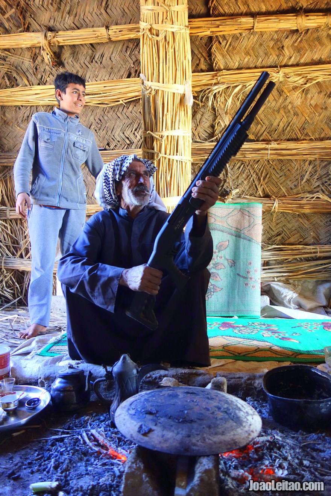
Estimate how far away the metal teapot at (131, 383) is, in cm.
161.0
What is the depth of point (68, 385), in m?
1.76
